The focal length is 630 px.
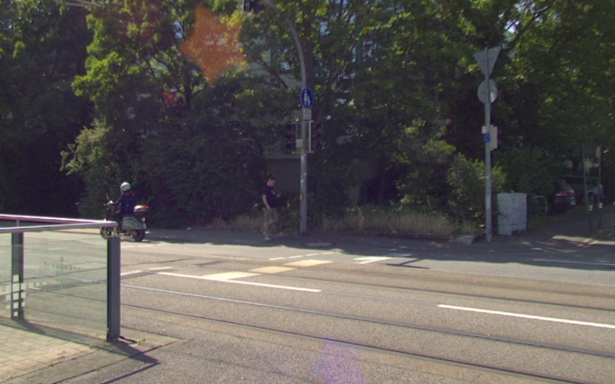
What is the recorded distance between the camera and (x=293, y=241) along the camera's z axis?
16667 millimetres

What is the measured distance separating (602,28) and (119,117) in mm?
16674

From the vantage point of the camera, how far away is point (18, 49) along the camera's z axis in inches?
1058

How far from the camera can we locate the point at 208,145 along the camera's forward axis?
20.2 m

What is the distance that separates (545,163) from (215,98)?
11.7m

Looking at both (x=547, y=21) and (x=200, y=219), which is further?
(x=547, y=21)

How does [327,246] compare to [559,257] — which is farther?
[327,246]

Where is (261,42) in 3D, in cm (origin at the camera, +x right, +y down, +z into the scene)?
(-135, -420, 1829)

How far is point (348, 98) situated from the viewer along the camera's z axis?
20.2 meters

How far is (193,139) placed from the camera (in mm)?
20207

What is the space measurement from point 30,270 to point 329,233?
9.87 m

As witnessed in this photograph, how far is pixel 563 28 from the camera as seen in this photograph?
75.1 feet

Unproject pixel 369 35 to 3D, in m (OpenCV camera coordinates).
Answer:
(1.94, -4.91, 21.04)

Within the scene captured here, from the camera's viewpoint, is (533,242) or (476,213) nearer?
(533,242)

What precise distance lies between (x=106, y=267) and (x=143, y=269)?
0.76m

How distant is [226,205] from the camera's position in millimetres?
22199

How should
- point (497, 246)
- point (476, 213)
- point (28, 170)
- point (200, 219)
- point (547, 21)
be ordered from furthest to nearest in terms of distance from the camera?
1. point (28, 170)
2. point (547, 21)
3. point (200, 219)
4. point (476, 213)
5. point (497, 246)

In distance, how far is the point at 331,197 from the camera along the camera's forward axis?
19878 mm

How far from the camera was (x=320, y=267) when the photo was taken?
10088 mm

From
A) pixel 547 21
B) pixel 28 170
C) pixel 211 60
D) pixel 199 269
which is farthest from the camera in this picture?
pixel 28 170

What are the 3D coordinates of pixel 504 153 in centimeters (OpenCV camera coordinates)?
(589, -115, 2064)

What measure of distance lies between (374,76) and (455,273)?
27.6 ft

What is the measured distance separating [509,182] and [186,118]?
10293mm
